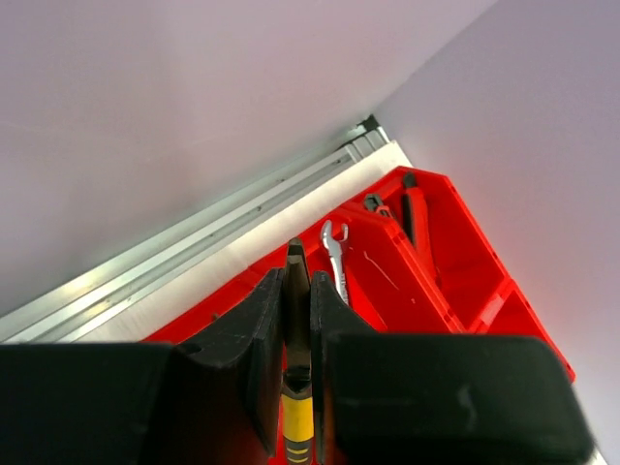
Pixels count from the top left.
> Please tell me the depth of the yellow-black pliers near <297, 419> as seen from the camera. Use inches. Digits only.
5.6
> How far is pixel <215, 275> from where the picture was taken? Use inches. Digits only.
12.9
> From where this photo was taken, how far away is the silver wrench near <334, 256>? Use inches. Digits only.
13.7
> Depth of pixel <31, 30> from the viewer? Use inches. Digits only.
4.3
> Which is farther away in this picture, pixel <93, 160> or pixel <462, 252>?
pixel <462, 252>
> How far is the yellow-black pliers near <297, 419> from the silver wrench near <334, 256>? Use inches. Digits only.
8.4
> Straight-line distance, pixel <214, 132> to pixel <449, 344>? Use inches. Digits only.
9.5
